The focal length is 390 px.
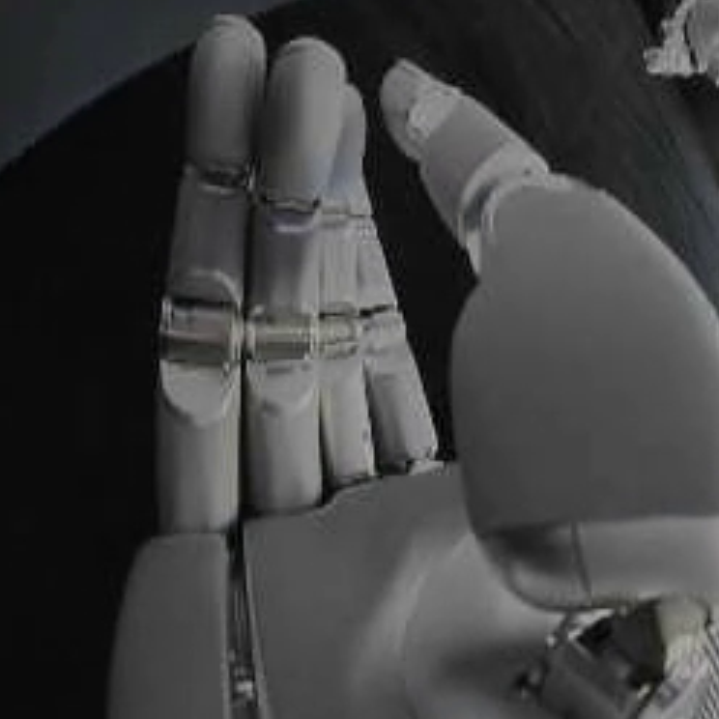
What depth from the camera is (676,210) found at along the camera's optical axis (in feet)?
4.37

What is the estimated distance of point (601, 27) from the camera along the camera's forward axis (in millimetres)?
1165

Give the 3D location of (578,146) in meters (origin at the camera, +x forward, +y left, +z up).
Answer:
(1.001, -0.674, 0.514)

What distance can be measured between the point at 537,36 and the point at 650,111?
87.3 cm

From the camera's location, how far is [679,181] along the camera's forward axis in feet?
4.56

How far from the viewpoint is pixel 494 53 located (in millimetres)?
860

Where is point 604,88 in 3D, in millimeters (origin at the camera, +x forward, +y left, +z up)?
(1117, -914, 796)

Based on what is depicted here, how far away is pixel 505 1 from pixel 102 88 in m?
1.16

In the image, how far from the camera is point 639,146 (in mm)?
1202

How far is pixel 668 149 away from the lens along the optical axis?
135.6 centimetres

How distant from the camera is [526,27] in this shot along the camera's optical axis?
3.047 ft

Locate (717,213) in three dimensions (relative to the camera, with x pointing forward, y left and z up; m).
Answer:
(1.691, -2.226, 0.624)

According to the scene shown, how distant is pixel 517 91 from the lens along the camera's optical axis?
890mm

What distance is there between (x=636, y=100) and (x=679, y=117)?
684 mm

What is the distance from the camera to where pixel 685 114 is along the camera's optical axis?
5.184 feet
